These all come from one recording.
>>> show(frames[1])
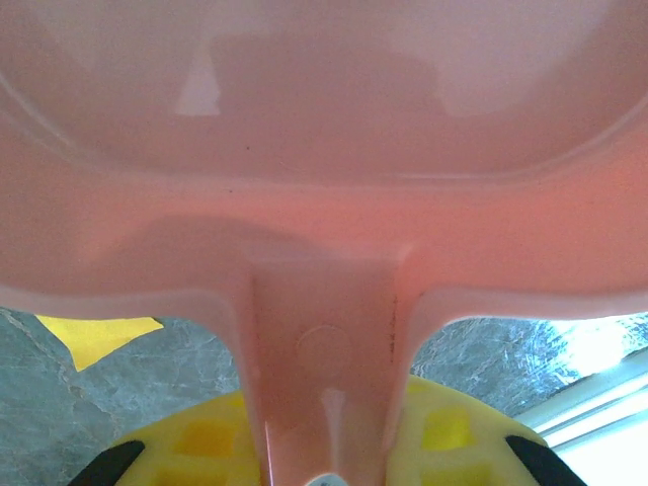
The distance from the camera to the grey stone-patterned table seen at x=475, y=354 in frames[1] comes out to 16.6 centimeters.
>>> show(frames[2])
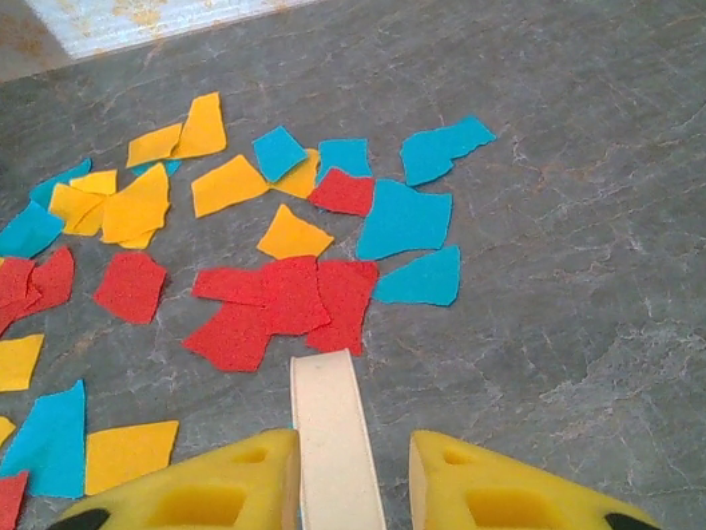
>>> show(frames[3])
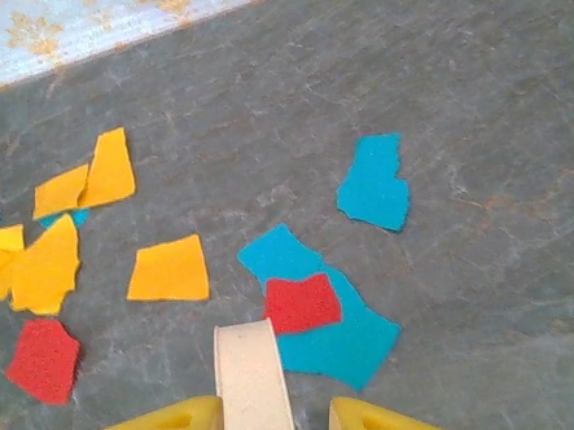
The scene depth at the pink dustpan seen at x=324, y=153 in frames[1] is 7.6 centimeters.
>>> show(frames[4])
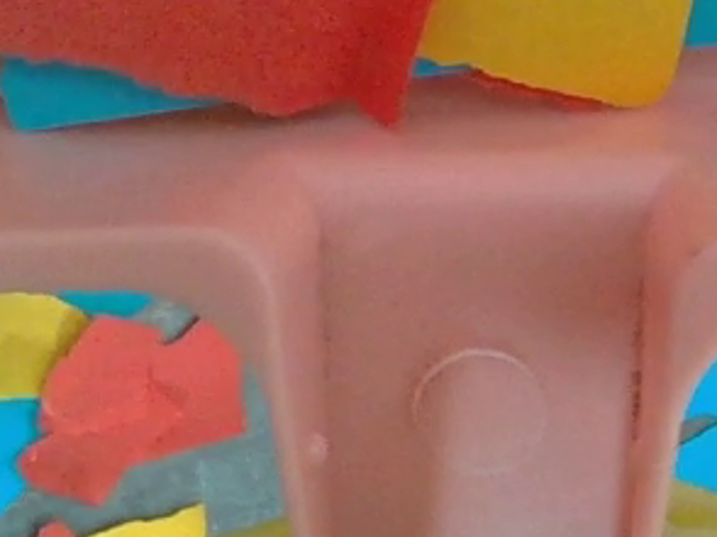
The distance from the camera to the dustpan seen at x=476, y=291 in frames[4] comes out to 6.6 centimeters.
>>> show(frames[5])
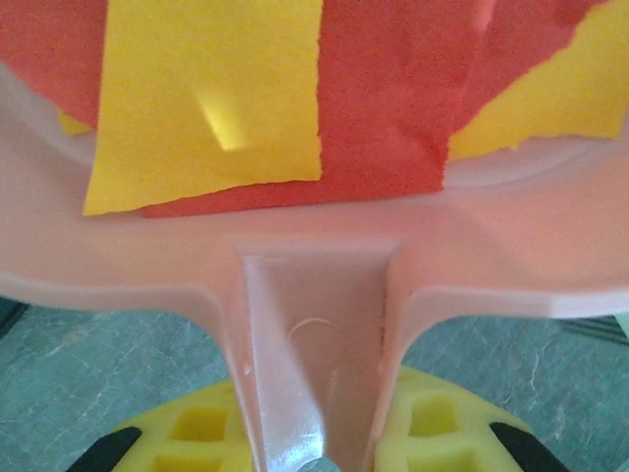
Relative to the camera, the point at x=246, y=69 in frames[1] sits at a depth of 7.2 centimeters.
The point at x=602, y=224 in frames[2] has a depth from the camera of 33.8 centimeters.
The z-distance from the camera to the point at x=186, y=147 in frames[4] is 7.3 centimeters.
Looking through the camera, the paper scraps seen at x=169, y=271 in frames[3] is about 35.9 centimeters away.
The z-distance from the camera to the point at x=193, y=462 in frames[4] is 39.2 centimeters.
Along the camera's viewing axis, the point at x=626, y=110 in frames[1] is 7.1 centimeters out.
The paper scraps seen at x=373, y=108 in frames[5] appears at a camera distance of 6.5 centimeters.
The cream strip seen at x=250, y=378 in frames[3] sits 16.2 centimeters from the camera.
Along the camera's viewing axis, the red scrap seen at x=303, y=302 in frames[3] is 31.9 centimeters out.
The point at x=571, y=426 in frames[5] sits 43.4 centimeters from the camera.
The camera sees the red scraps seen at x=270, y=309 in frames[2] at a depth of 36.1 centimeters.
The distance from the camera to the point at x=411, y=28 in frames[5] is 6.0 centimeters.
